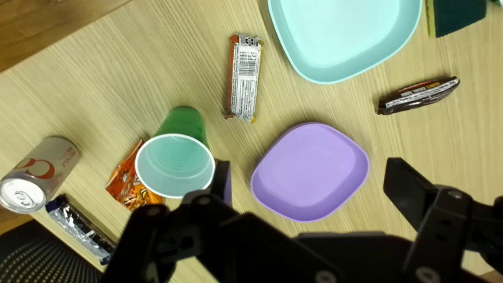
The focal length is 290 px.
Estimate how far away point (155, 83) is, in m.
0.408
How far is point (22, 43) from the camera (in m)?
1.017
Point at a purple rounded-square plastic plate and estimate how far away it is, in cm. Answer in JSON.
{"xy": [310, 169], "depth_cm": 51.4}
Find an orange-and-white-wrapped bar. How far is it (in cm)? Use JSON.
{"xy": [245, 76], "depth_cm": 39.3}
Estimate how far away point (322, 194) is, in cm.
54.6
